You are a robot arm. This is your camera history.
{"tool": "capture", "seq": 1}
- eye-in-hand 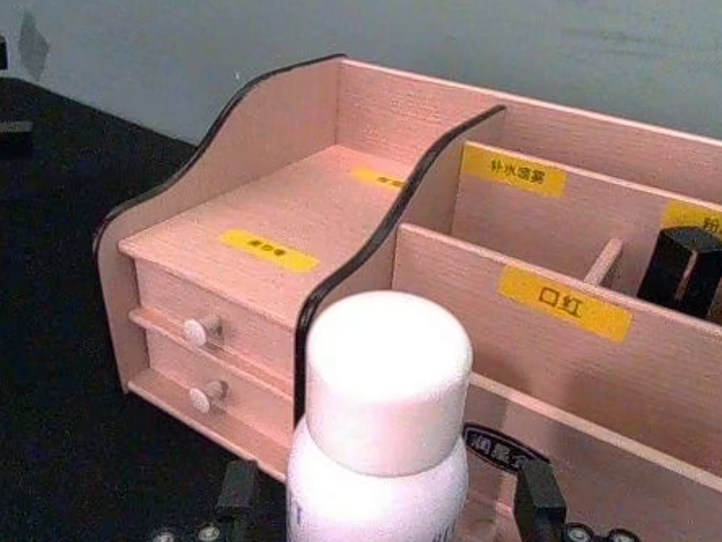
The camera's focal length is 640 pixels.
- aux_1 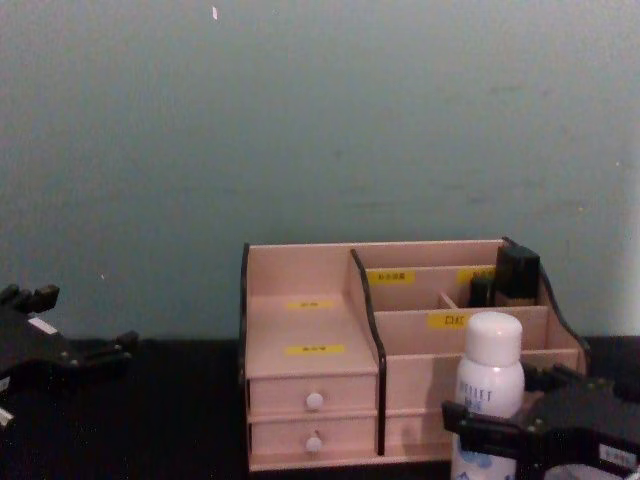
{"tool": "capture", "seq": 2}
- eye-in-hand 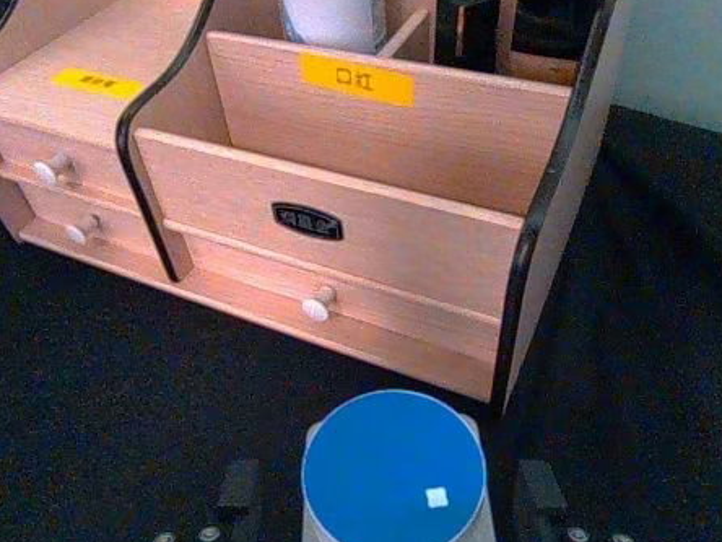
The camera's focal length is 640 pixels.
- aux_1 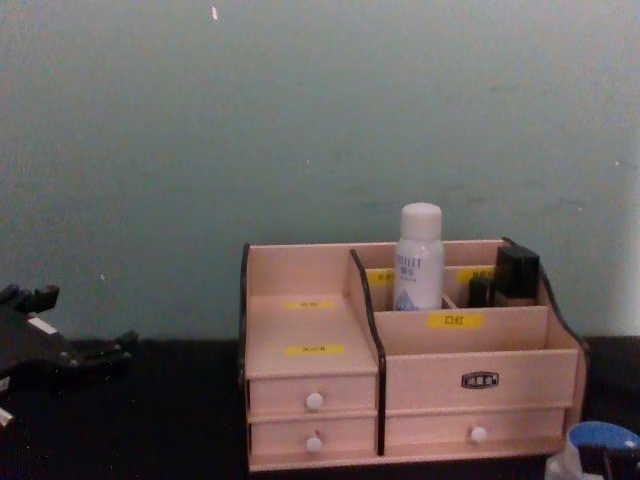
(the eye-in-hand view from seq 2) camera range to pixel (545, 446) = 24.5 centimeters
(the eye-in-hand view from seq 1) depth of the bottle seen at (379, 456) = 13.1 centimeters
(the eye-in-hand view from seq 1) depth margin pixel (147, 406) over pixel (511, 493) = 9.7 centimeters
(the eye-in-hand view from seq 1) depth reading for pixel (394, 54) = 45.8 centimeters
